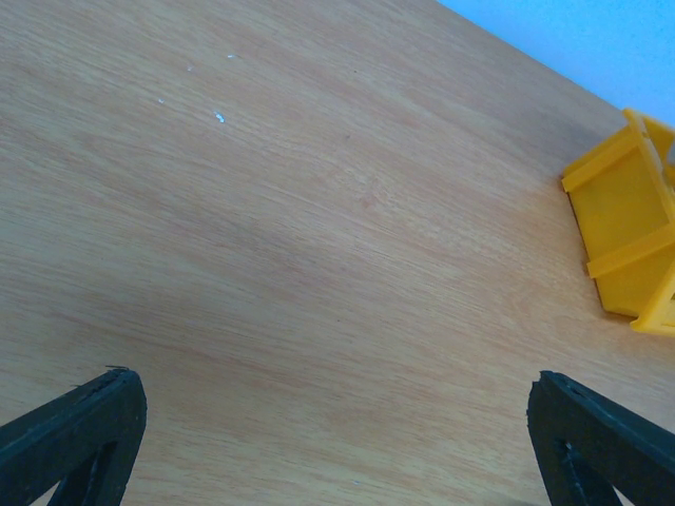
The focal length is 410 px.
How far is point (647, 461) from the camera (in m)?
0.060
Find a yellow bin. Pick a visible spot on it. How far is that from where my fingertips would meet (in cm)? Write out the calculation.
Where the fingertips would meet: pixel (336, 396), depth ≈ 9.5 cm
Yellow bin: pixel (619, 185), depth ≈ 33.3 cm
Forward = object depth - fingertip depth = 33.3 - 9.5 = 23.8 cm
Right of the fingertips ≈ 23.2 cm
Down from the fingertips ≈ -8.7 cm
Straight-line distance = sqrt(forward^2 + right^2 + down^2) = sqrt(23.8^2 + 23.2^2 + (-8.7)^2) = 34.4 cm
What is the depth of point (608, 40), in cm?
47.1
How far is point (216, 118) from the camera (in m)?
0.261
